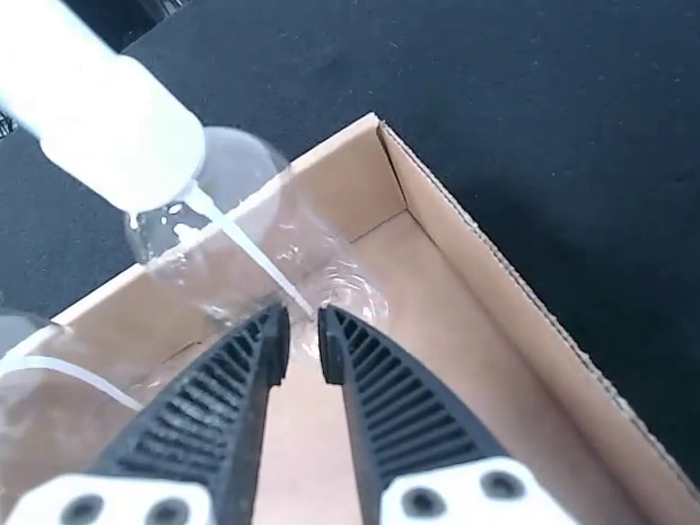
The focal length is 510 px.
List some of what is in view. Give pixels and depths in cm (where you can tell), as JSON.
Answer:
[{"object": "capped bottle", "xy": [217, 217]}, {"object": "box", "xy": [488, 273], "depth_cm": 14.2}]

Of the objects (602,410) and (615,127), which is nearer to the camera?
(602,410)

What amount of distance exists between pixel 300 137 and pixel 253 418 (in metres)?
0.149

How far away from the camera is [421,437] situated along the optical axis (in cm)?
9.0

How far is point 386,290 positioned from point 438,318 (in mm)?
21

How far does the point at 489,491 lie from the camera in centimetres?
7.9

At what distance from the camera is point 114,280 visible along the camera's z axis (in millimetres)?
162

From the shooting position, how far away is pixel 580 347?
157mm

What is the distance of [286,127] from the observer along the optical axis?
0.228 m

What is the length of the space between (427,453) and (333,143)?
0.098 m

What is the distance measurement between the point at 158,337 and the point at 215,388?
0.320 feet

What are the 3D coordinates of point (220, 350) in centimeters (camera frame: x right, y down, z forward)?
(-2.8, 1.9, 11.2)

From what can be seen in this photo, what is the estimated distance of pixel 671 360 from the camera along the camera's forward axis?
0.486 feet

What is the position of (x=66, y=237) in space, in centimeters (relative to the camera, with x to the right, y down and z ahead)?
(-13.6, -1.2, 24.5)

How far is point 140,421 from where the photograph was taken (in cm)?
9.2

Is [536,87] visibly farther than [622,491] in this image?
Yes

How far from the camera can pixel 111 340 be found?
0.177m
